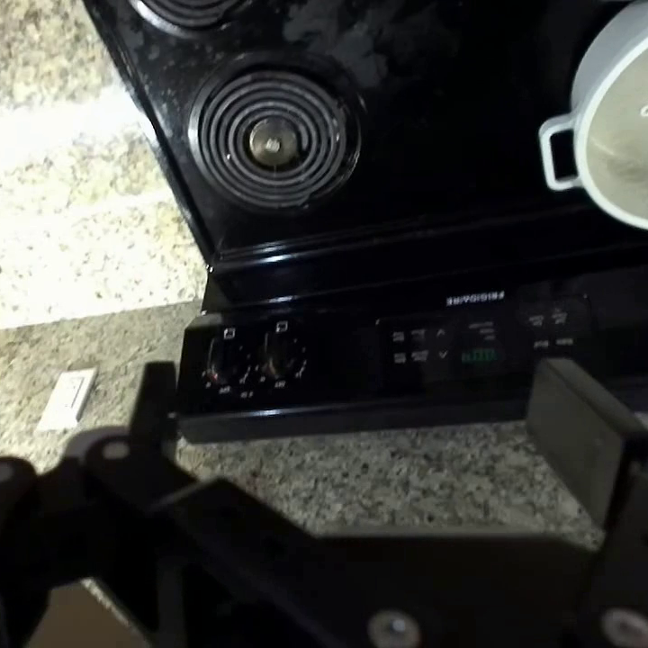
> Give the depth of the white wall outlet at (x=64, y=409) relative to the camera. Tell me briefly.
About 104.8 centimetres from the camera.
